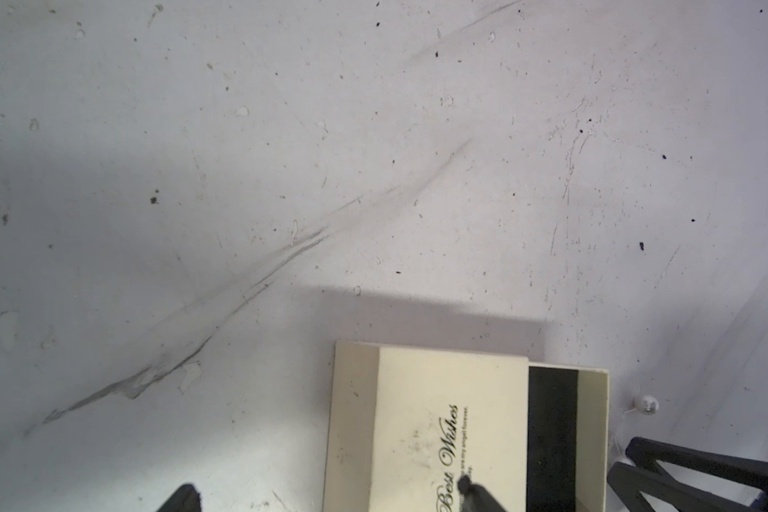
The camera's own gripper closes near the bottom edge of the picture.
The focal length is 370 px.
(1) how far left or right do the fingers have to go to be in line with the box at (433, 414)
In centimeters, please. Just the number. Use signs: + is right.
Solution: 4
(2) What advance is still needed to bring the fingertips level with the box at (433, 414), in centimeters? Just the number.
Solution: 4
